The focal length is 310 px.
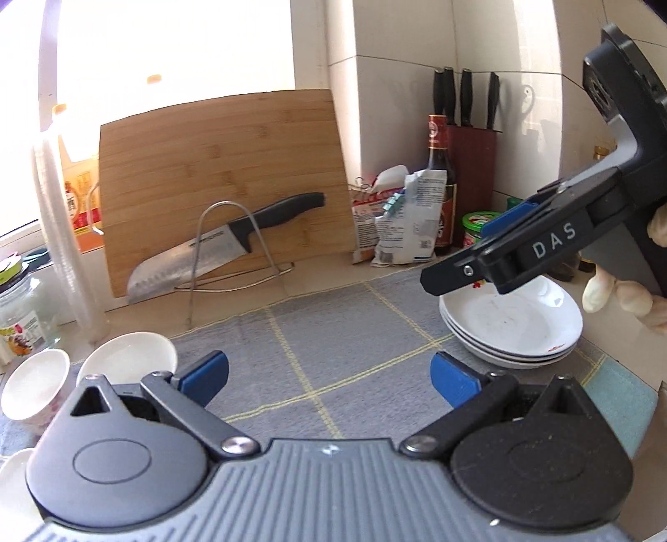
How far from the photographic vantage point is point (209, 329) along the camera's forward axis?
1.215ft

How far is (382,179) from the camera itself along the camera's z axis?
0.511m

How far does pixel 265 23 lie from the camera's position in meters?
0.472

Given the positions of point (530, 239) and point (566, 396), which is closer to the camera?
point (566, 396)

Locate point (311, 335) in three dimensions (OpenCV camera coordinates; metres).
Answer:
(-0.022, 0.064, 0.358)

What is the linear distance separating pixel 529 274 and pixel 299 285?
0.375 metres

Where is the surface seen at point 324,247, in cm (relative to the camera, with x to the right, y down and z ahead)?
(-0.9, -4.5, 42.7)

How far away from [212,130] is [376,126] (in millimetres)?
287

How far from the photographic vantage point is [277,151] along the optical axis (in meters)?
0.395

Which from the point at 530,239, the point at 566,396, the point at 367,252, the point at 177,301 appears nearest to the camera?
the point at 566,396

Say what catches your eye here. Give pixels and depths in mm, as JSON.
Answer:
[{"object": "grey mat", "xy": [334, 334], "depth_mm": 360}]

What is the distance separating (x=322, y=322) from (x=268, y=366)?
94 mm

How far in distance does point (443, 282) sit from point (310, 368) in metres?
0.189

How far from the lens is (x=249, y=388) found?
28.7 cm

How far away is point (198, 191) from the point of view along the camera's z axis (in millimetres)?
369

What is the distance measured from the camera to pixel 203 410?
0.074 m

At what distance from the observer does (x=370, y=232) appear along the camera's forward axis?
1.648 ft

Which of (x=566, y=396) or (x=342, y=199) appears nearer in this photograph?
(x=566, y=396)
